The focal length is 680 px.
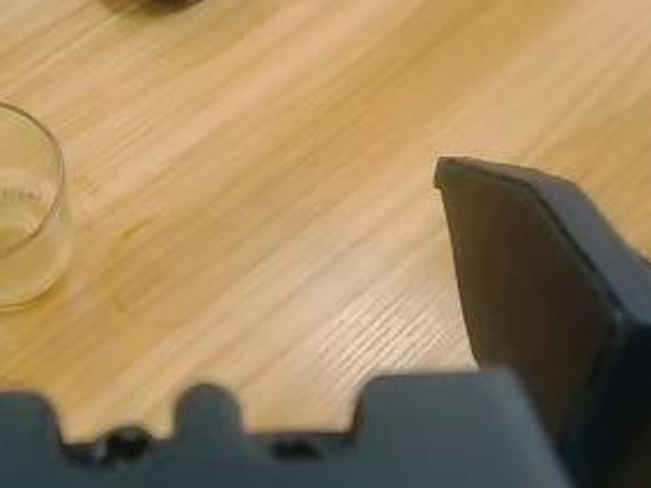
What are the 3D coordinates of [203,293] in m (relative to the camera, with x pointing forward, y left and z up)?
(0.340, 0.061, -0.025)

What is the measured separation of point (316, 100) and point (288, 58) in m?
0.031

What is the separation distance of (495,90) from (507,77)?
13 mm

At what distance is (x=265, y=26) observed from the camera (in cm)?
40.6

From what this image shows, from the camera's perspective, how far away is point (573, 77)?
17.41 inches

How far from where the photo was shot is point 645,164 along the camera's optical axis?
0.430 meters

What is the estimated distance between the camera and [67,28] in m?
0.375

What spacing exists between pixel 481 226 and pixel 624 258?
0.029m

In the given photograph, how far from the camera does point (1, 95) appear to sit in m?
0.350

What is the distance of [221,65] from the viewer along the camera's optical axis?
0.390 meters

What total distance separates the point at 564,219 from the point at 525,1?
15.65 inches

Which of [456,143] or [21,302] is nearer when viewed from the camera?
[21,302]

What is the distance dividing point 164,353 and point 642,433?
0.265m

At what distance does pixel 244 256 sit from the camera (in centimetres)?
35.2

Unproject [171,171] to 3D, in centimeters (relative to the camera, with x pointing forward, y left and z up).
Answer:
(35.9, 8.2, 3.9)

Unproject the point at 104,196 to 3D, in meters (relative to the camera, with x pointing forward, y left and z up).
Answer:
(0.345, 0.115, 0.025)

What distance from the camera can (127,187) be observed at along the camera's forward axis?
1.148 ft

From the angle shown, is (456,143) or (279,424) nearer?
(279,424)

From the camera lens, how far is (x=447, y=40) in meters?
0.432

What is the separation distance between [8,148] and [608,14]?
371mm

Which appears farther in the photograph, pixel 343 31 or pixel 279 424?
pixel 343 31
